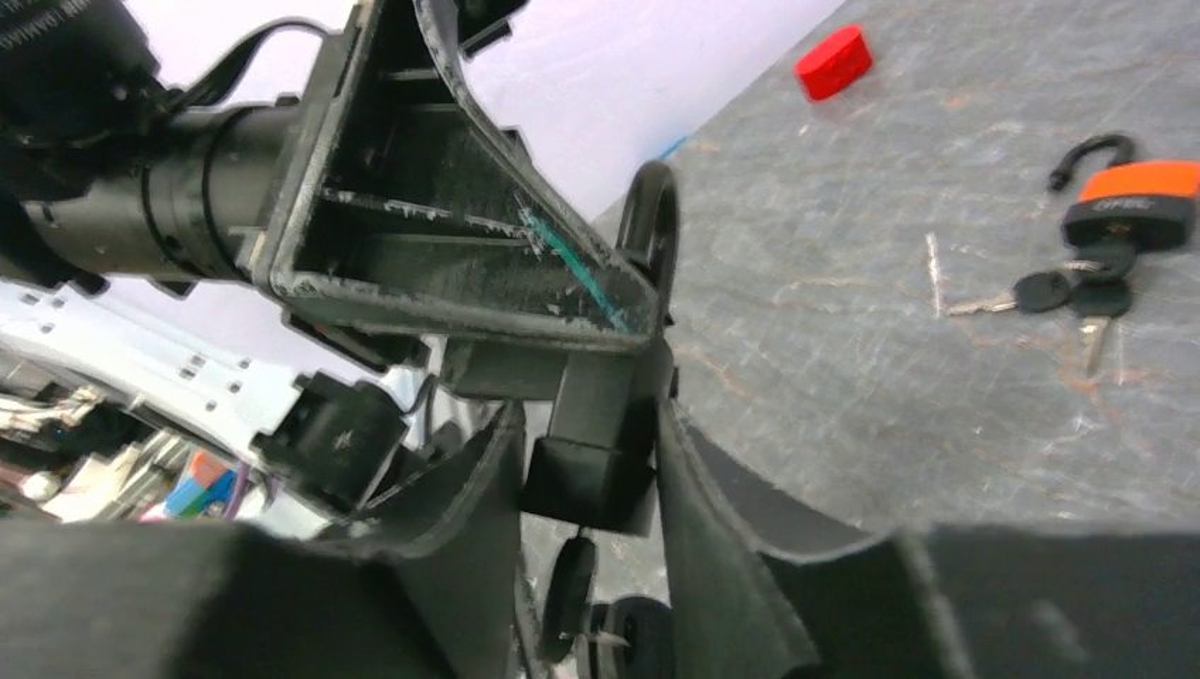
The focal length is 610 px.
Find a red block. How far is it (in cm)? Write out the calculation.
Location: (835, 64)
Endpoints: (820, 43), (849, 82)
Apparent size = sqrt((849 - 820)^2 + (82 - 43)^2) = 49 px
Physical size ≈ 4.4 cm
Depth = focal length * physical size / apparent size = 610 * 4.4 / 49 = 54.8 cm
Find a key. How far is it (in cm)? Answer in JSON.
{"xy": [1039, 293], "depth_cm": 30.1}
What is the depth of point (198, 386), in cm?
39.1
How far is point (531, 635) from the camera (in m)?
0.366
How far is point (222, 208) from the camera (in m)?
0.175
